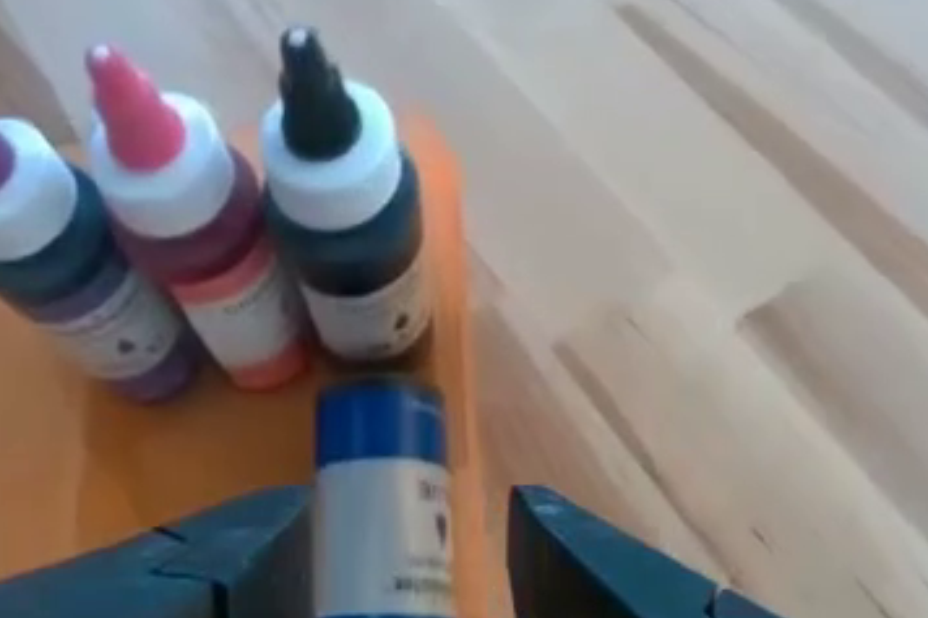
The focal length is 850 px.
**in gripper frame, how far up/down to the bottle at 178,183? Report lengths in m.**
0.032 m up.

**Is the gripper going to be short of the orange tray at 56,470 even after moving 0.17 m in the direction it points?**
No.

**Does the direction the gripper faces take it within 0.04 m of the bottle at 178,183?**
No.

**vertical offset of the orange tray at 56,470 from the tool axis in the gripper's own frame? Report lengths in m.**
0.061 m down.

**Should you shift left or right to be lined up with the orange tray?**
Left.

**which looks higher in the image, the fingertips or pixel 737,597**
The fingertips.

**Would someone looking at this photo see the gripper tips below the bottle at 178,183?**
Yes.

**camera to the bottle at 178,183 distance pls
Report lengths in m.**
Roughly 0.167 m.

